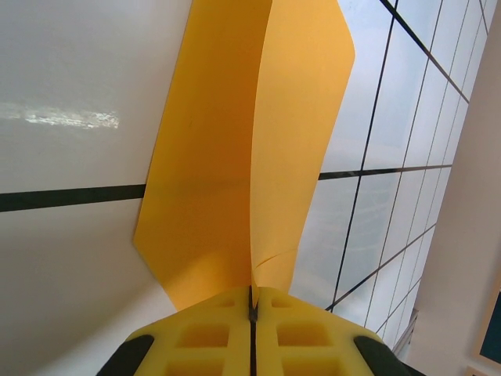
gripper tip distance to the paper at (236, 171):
4 centimeters
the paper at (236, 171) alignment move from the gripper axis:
left 1 centimeter; up 4 centimeters
